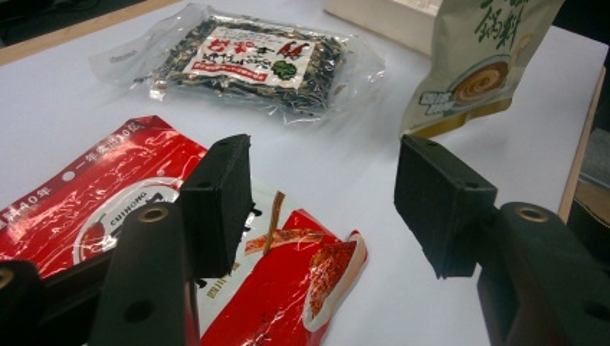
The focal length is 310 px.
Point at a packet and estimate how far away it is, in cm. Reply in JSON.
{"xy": [301, 71], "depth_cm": 31.8}
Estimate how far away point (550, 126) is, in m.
0.321
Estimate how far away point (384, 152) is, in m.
0.279
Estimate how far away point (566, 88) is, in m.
0.367
